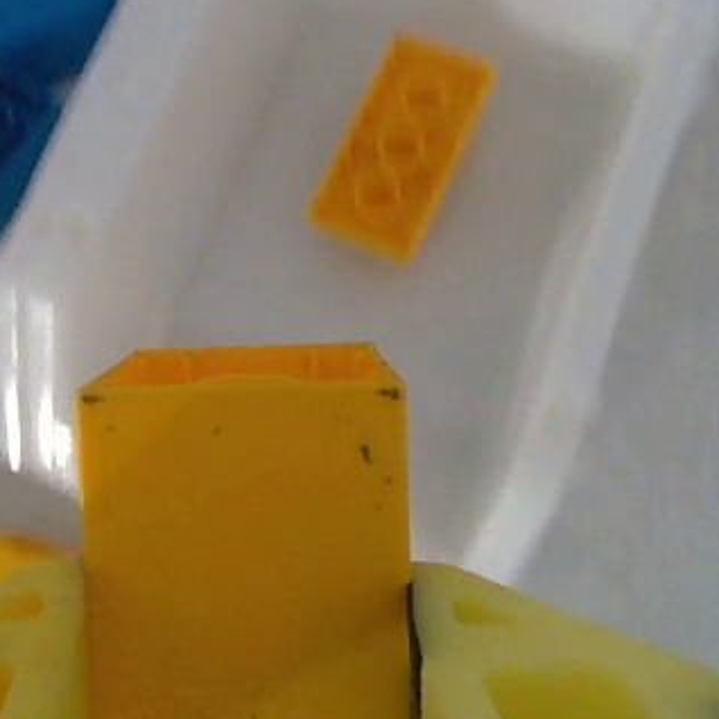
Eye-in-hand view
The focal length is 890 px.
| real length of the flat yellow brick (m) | 0.065 |
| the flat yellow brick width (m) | 0.034 |
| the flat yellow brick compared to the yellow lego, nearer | yellow lego |
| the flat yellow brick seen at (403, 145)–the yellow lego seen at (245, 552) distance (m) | 0.191 |
